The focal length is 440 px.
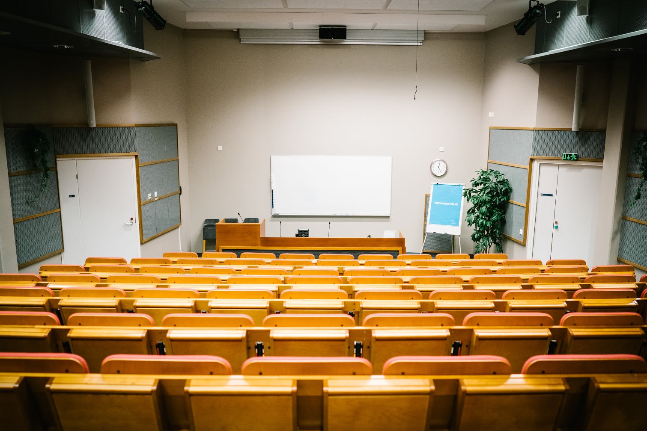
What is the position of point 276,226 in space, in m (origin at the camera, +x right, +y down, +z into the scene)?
(-1.16, 0.27, 10.79)

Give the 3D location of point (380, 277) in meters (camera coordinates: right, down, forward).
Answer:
(0.61, 0.67, 4.67)

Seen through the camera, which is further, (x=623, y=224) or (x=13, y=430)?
(x=623, y=224)

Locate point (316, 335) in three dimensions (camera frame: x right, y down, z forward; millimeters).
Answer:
(-45, 793, 2880)

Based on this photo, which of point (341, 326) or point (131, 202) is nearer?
point (341, 326)

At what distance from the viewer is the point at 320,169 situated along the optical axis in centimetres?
1057

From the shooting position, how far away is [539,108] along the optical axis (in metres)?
8.21

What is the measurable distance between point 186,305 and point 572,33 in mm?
6893

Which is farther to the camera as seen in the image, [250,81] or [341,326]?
[250,81]

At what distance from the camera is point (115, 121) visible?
8.20 meters

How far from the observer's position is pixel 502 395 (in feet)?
7.13

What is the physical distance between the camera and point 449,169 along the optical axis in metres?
10.5

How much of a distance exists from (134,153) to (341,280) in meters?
5.52

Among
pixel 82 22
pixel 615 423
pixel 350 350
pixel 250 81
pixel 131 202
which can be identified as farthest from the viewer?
pixel 250 81

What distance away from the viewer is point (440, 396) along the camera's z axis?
233 centimetres

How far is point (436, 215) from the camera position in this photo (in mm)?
10036

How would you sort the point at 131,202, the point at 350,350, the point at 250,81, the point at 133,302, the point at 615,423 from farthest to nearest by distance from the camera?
the point at 250,81, the point at 131,202, the point at 133,302, the point at 350,350, the point at 615,423

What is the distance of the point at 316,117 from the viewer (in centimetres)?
1045

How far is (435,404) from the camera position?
2.37 metres

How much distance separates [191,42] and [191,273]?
6.75 metres

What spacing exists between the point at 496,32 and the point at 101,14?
772 centimetres

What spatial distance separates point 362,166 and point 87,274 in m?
6.93

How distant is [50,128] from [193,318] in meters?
6.32
